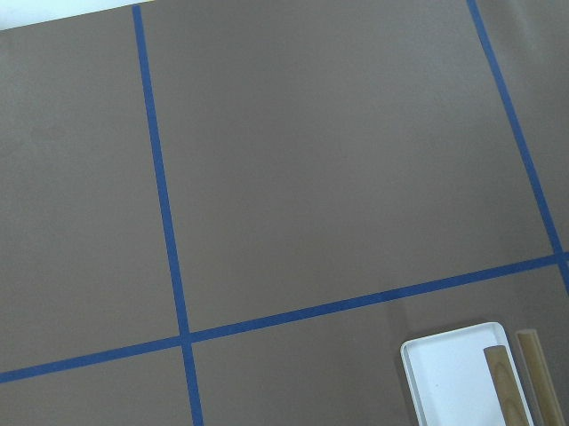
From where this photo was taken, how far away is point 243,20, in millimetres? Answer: 502
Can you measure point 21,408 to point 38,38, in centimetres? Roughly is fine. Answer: 42
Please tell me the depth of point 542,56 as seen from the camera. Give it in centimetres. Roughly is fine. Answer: 49
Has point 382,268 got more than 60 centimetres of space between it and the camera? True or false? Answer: False
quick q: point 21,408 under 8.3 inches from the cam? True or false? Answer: False
